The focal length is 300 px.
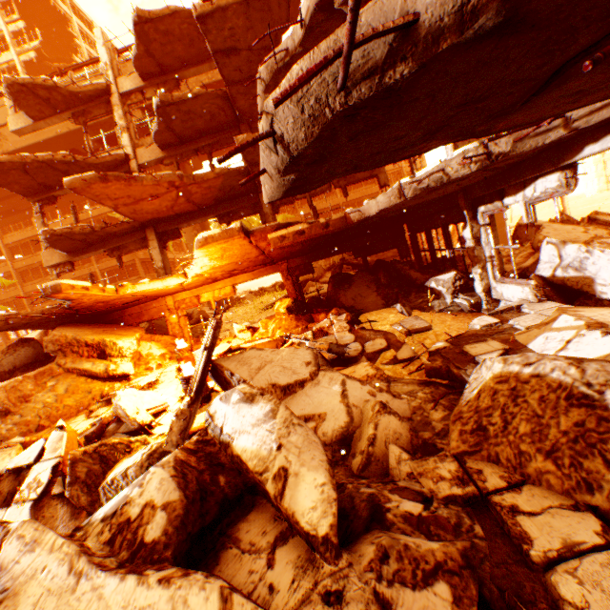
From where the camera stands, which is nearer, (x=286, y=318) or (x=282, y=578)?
(x=282, y=578)

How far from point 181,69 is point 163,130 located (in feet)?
11.4

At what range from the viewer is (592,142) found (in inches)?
152

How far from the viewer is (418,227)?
10852 mm

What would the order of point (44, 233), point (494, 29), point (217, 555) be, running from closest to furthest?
point (494, 29) < point (217, 555) < point (44, 233)

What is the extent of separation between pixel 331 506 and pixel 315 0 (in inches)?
248

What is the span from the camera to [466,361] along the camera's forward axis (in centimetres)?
456

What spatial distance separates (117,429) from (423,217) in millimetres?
10254

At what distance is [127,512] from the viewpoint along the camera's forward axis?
193cm

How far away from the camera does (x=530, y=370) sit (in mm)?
2807

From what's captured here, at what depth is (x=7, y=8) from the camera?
34.1 meters

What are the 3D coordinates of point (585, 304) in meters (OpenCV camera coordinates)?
(5.49, -0.01, 5.96)

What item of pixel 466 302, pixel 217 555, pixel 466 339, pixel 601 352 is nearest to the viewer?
pixel 217 555

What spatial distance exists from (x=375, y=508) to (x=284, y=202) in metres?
11.9

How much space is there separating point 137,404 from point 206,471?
4.76 metres

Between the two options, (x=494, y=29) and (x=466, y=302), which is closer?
(x=494, y=29)

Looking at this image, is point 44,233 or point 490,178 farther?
point 44,233

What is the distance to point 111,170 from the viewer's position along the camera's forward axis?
13008 mm

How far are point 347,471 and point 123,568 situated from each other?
2.16 m

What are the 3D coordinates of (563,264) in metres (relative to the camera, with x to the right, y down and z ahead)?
(5.35, -0.84, 6.30)

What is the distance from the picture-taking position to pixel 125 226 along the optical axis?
40.8 feet

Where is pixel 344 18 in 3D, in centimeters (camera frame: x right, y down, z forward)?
(64, -461, 491)

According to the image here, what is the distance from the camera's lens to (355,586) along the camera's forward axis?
1.64 metres
